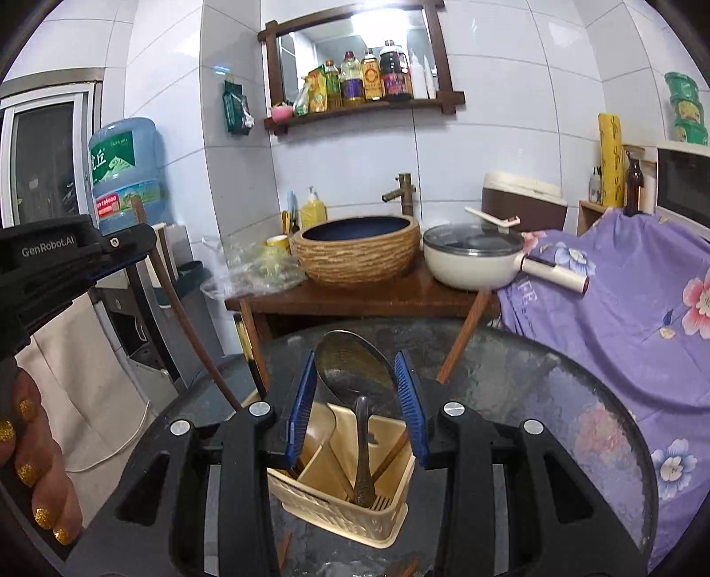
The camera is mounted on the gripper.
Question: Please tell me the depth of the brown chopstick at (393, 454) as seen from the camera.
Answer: approx. 17.2 cm

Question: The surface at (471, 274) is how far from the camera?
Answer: approx. 60.4 cm

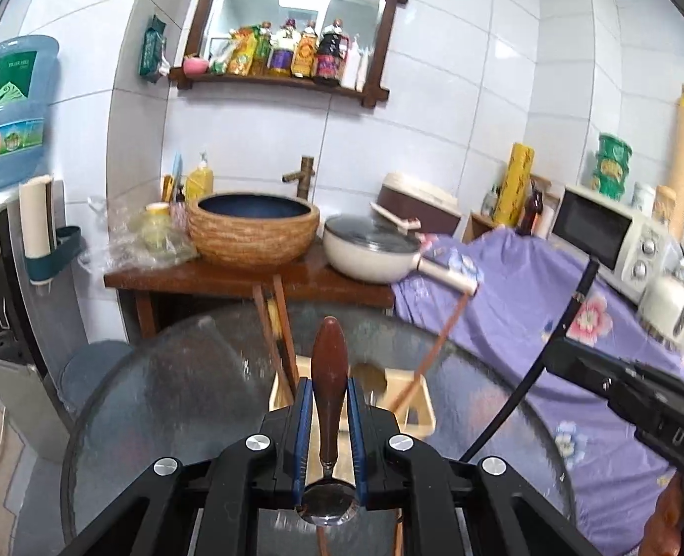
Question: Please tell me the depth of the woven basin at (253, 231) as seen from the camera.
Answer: approx. 69.4 cm

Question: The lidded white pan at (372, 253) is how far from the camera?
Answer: approx. 76.3 cm

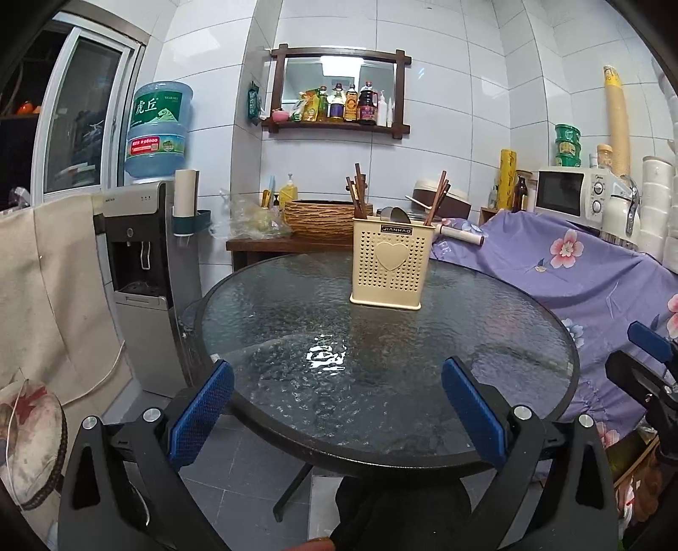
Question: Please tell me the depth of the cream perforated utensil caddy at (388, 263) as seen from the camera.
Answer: approx. 44.4 cm

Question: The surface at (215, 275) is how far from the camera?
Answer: approx. 106.4 cm

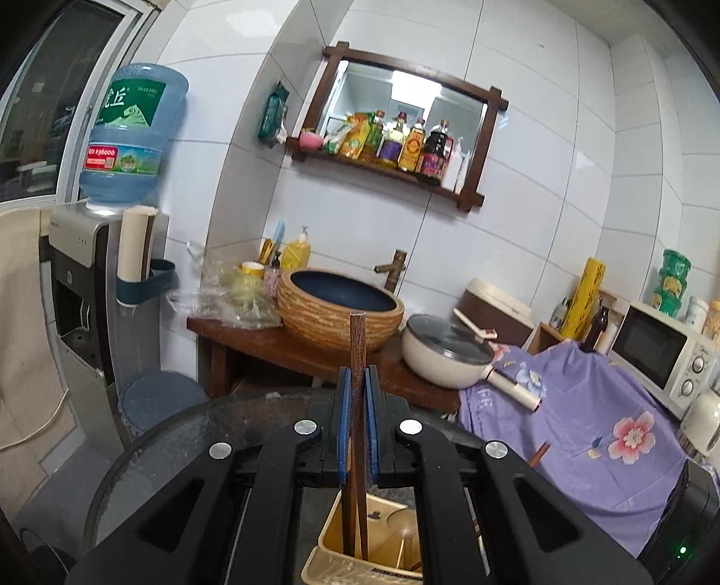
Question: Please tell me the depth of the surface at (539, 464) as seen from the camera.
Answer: approx. 51.3 cm

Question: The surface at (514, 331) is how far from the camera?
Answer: approx. 85.5 cm

